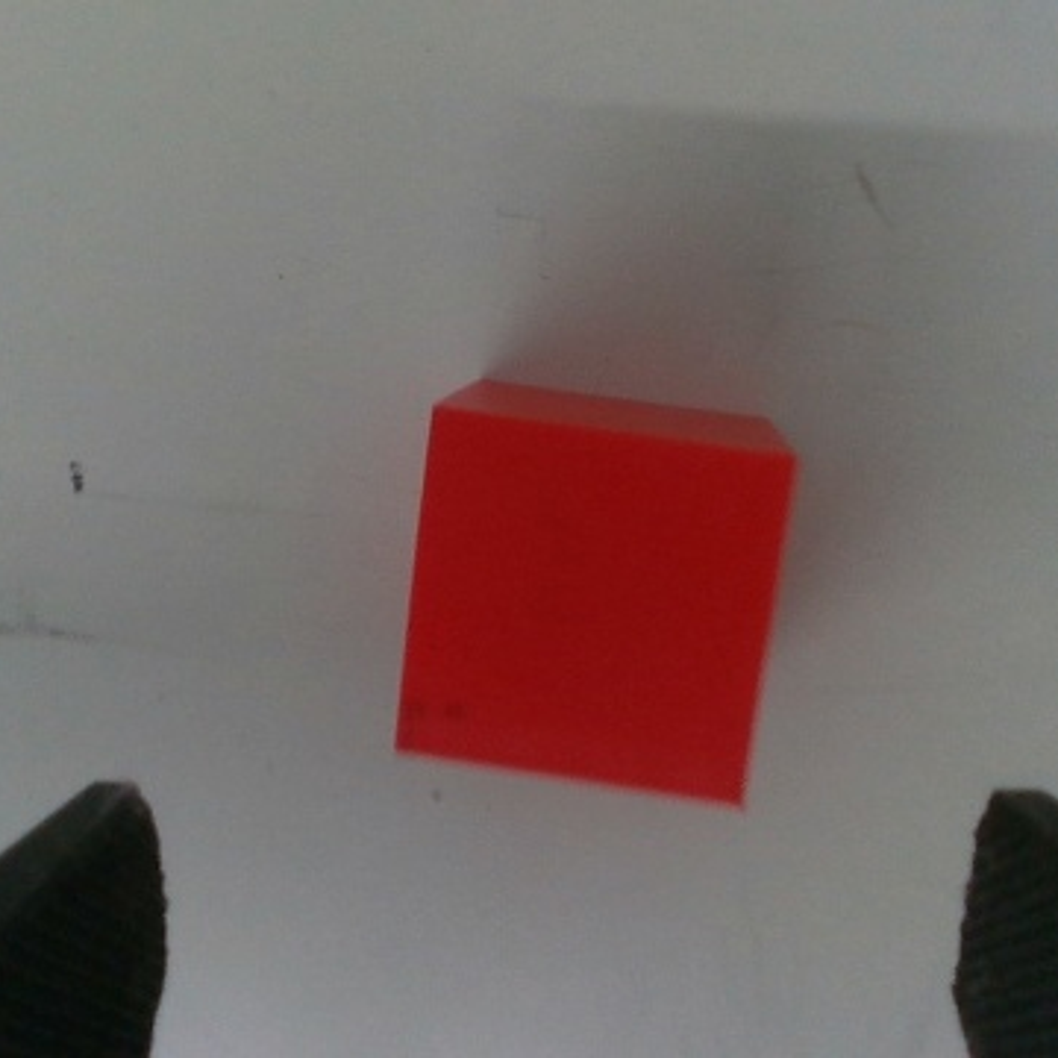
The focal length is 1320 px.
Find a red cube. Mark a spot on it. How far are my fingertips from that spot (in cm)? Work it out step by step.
Where the fingertips would meet: pixel (553, 894), depth: about 11.9 cm
Red cube: pixel (603, 504), depth: about 17.4 cm
Ahead = object depth - fingertip depth = 17.4 - 11.9 = 5.5 cm
Right of the fingertips: about 1.0 cm
Down from the fingertips: about -3.6 cm
Total distance = sqrt(ahead^2 + right^2 + down^2) = sqrt(5.5^2 + 1.0^2 + (-3.6)^2) = 6.6 cm
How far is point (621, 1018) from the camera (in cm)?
23.5
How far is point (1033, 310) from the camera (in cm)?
20.8
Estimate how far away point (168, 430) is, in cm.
22.8
